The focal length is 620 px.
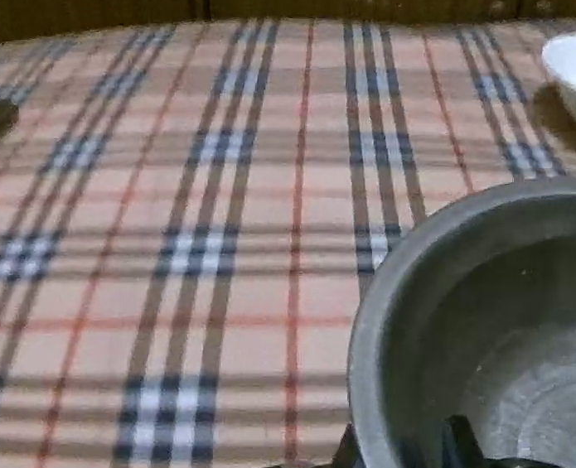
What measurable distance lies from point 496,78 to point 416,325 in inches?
14.07

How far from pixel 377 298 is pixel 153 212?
20.3 centimetres

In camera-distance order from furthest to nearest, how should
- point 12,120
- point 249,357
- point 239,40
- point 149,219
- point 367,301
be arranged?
point 239,40 → point 12,120 → point 149,219 → point 249,357 → point 367,301

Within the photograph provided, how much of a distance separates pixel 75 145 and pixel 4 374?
193 millimetres

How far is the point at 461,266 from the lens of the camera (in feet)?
0.599

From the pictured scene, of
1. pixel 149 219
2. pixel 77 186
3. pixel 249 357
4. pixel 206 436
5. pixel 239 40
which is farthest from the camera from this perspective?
pixel 239 40

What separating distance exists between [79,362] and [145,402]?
0.134ft

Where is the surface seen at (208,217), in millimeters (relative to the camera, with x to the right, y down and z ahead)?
(-43, -9, 330)

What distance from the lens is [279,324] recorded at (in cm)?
26.6

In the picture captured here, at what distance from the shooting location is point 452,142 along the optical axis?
39.1cm

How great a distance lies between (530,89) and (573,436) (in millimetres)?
348

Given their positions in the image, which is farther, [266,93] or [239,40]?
[239,40]

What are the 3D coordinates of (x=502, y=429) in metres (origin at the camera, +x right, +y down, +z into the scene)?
(0.066, 0.061, 0.177)

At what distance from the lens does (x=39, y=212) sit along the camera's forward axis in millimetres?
344

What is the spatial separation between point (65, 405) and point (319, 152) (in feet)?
0.707

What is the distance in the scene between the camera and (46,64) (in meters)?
0.522

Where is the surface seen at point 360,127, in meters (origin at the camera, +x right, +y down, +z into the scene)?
(0.047, -0.071, 0.405)

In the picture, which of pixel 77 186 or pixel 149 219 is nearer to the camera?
pixel 149 219

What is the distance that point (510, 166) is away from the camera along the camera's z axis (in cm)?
36.7

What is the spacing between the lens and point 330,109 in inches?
16.66

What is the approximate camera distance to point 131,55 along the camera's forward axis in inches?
20.48

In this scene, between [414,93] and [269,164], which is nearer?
[269,164]

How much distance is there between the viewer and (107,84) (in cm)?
47.3
